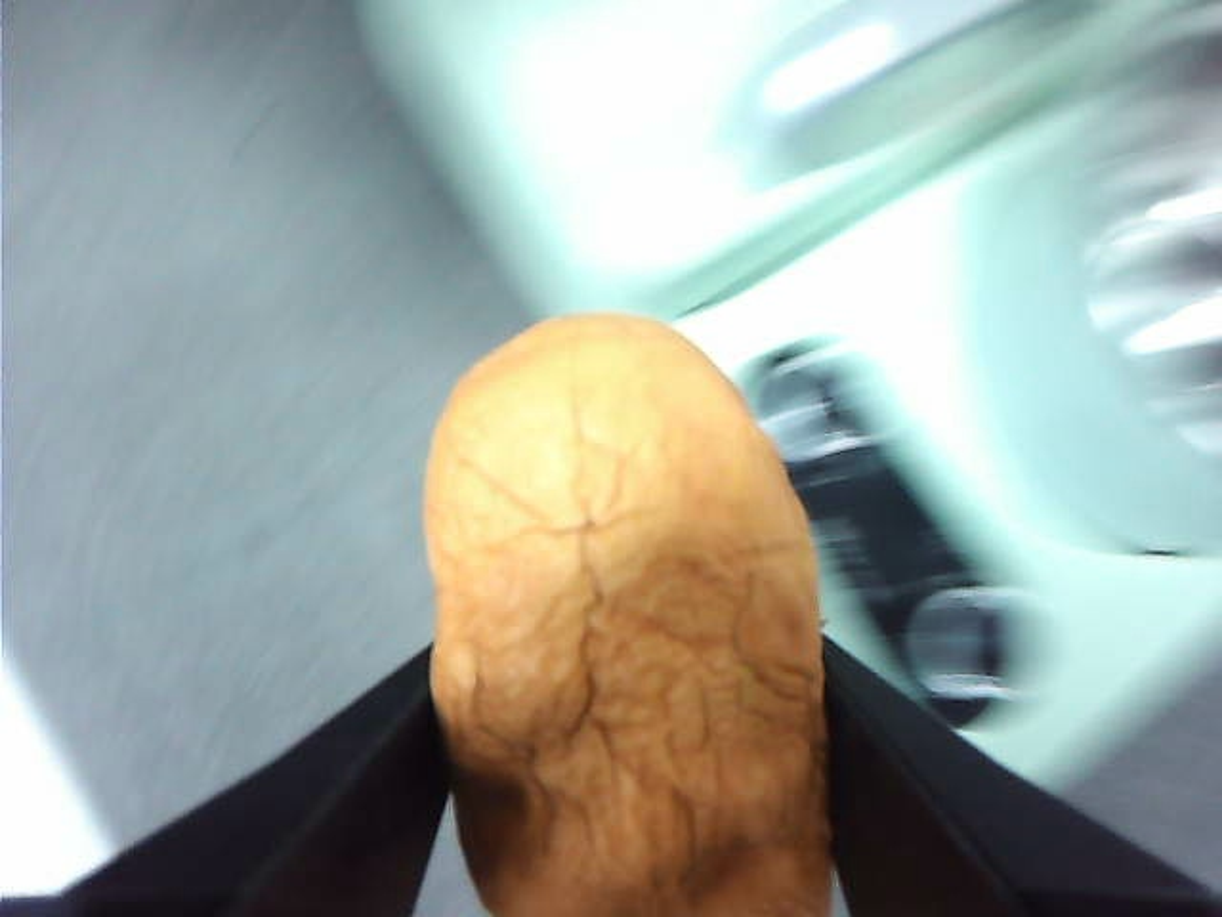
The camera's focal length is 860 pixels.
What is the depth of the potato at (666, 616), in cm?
10.2
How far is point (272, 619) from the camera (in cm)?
28.9
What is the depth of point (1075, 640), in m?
0.269
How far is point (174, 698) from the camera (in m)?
0.280
